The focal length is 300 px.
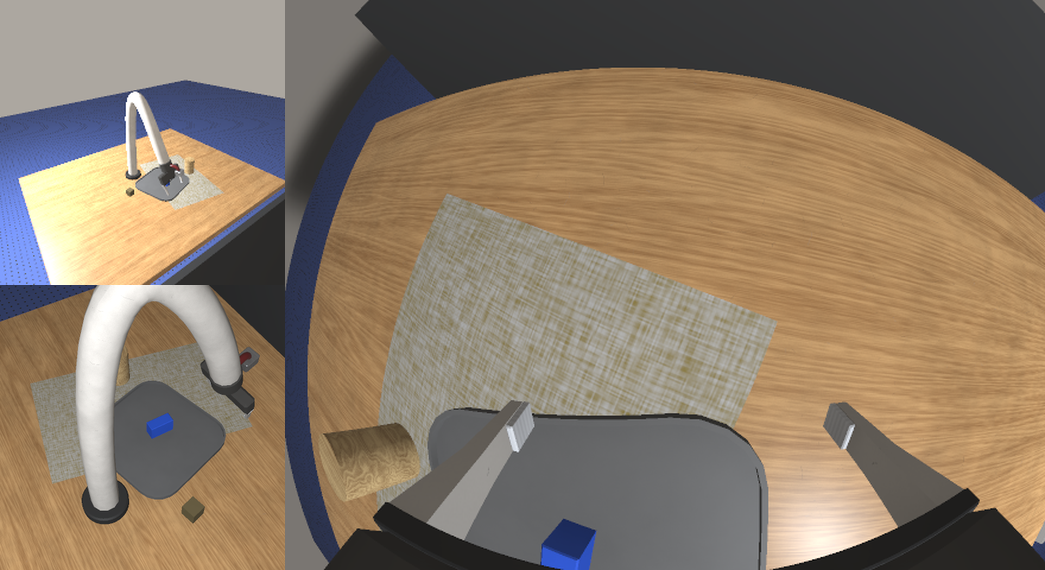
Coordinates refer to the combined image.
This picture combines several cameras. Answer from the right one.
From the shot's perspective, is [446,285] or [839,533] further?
[446,285]

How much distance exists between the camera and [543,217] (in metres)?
0.186

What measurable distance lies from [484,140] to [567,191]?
12.0 centimetres

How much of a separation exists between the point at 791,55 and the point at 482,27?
1.349 feet

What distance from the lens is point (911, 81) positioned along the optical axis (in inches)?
8.19

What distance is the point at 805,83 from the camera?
28.7cm

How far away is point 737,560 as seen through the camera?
0.126m

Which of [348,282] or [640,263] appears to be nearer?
[640,263]

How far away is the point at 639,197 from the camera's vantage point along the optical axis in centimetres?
18.1

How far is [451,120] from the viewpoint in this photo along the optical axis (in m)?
0.227

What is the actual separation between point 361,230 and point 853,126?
52.2 centimetres

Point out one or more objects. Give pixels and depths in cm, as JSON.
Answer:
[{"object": "block", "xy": [568, 546], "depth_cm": 11.5}, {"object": "tray", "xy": [623, 489], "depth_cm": 14.4}, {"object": "cylinder", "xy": [385, 449], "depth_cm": 13.2}]

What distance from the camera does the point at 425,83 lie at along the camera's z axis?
33.6cm

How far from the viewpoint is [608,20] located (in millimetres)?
251

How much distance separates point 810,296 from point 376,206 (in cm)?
44.3

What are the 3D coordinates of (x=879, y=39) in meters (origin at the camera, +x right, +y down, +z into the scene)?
(0.232, -0.266, 0.180)

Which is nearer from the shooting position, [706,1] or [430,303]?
[430,303]

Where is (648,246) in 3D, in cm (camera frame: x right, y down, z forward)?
(-0.9, -2.3, 17.4)
